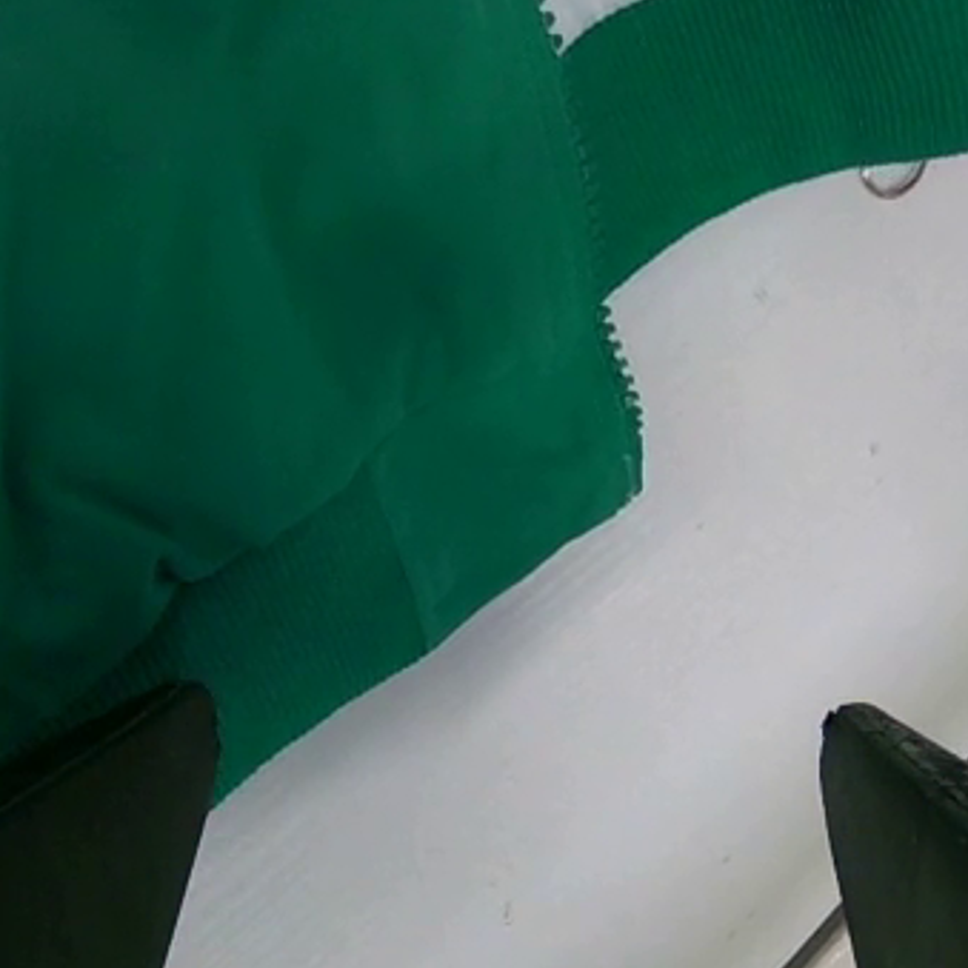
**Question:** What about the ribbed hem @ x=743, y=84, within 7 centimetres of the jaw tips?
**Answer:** no

